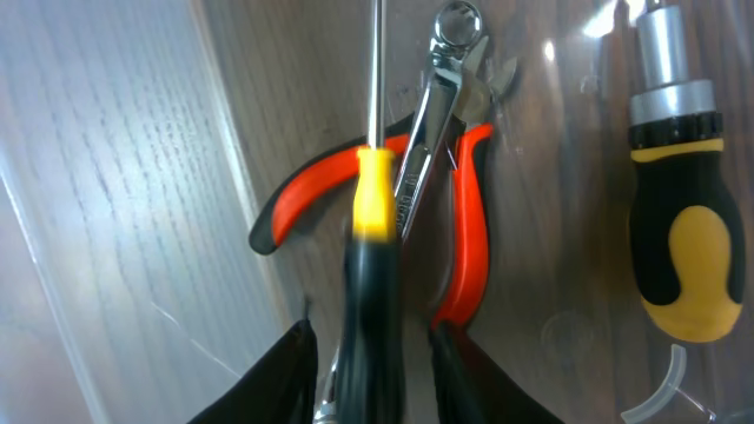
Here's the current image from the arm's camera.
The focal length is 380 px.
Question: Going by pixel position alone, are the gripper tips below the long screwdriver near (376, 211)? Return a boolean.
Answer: true

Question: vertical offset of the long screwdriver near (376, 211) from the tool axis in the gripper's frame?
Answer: up 3.1 centimetres

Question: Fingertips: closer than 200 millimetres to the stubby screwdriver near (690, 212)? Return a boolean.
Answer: true

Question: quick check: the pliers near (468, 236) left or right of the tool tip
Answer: right

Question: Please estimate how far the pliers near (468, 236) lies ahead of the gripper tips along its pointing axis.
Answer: 5.0 centimetres

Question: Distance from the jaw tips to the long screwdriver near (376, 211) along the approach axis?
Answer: 1.6 centimetres

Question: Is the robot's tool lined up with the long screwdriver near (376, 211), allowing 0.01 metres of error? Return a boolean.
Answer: false

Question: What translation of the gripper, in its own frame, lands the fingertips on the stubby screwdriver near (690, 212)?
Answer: right 9.9 centimetres; up 2.1 centimetres; forward 3.6 centimetres

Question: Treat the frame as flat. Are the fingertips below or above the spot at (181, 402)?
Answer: above

